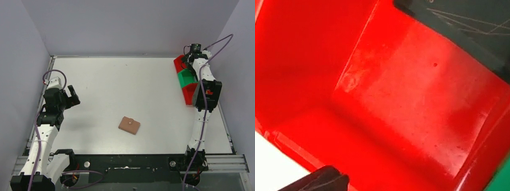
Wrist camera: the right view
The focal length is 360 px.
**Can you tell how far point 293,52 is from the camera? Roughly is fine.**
Roughly 8 in

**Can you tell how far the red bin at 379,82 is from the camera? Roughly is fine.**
Roughly 9 in

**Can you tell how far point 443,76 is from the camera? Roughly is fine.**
Roughly 8 in

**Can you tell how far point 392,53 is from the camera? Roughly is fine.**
Roughly 9 in

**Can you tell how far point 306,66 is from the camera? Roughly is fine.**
Roughly 8 in

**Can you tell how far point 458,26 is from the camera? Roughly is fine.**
Roughly 7 in

